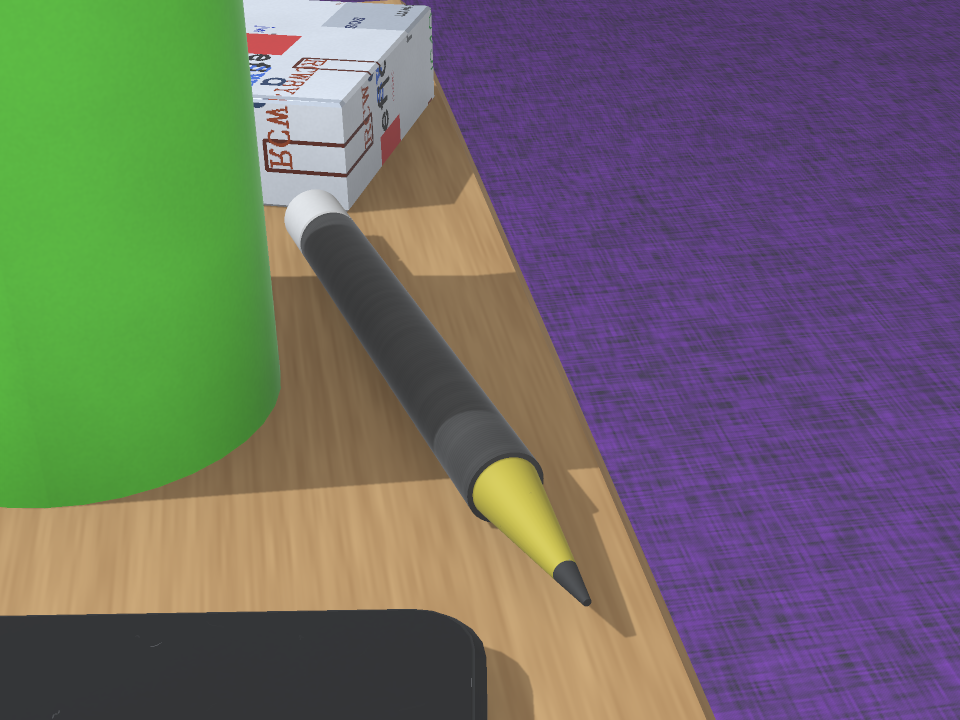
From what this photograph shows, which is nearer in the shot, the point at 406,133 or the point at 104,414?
the point at 104,414

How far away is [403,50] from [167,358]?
0.161 m

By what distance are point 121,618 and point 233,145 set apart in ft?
0.257

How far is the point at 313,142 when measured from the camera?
33.4 cm

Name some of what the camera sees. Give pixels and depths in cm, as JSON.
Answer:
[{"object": "marker", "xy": [434, 387], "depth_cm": 24.7}]

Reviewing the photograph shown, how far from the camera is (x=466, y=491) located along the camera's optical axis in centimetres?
22.9

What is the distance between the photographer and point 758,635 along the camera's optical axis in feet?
4.476

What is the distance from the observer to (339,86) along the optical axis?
1.110 ft

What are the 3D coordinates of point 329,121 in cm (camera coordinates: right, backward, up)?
(-3.4, -33.0, 5.4)

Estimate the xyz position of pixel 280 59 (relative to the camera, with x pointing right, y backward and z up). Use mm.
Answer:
(-49, -356, 73)

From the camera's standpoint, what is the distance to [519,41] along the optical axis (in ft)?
9.668

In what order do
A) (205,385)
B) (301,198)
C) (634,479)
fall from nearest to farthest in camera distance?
(205,385), (301,198), (634,479)

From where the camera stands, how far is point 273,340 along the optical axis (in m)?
0.265

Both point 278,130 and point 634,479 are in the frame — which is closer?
point 278,130

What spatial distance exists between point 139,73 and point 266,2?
0.195 meters

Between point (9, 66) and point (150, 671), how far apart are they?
86mm

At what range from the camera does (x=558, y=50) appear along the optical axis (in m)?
2.892

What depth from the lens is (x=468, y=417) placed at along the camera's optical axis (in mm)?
237
